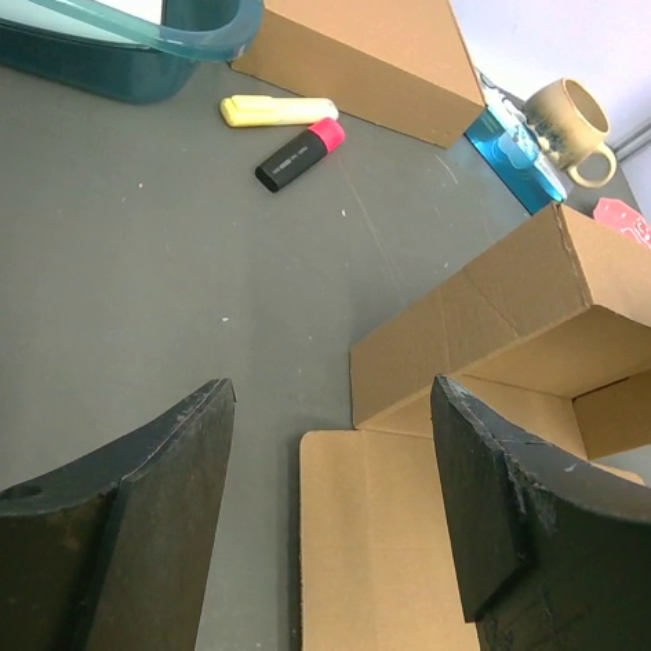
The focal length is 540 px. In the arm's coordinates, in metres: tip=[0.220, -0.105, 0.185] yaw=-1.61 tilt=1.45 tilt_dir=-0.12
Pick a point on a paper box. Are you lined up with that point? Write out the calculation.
Paper box: at (379, 51)
Where the gripper would land if it went straight down: (153, 508)
Error right in the picture ≈ 0.112 m
Error up in the picture ≈ 0.393 m
Picture right, in the arm's axes = (cos(yaw), sin(yaw)) = (cos(-1.61), sin(-1.61)) = (-0.039, -0.999)
Picture up, in the arm's axes = (-sin(yaw), cos(yaw)) = (0.999, -0.039)
Move = error right × picture right + error up × picture up = 0.112 × (-0.039, -0.999) + 0.393 × (0.999, -0.039) = (0.388, -0.127) m
New position = tip + move = (0.220, -0.105) + (0.388, -0.127) = (0.608, -0.232) m
Distance to move = √(0.388² + (-0.127)²) = 0.408 m
Lined up (within 0.02 m)? 0.408 ≥ 0.02, so no
